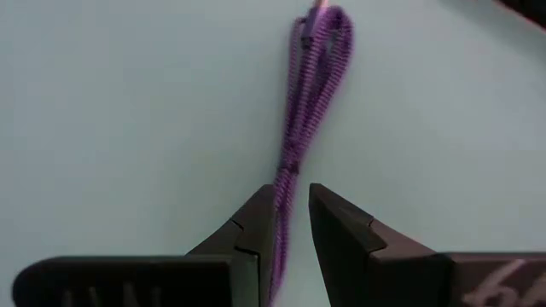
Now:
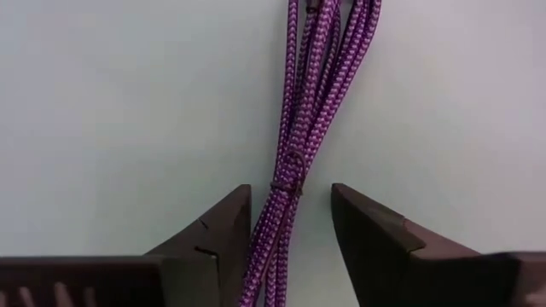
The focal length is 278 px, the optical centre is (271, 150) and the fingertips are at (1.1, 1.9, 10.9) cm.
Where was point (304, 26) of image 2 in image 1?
[300, 59]
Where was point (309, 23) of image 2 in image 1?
[303, 56]
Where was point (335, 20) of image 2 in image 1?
[322, 54]
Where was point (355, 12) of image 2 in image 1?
[334, 47]
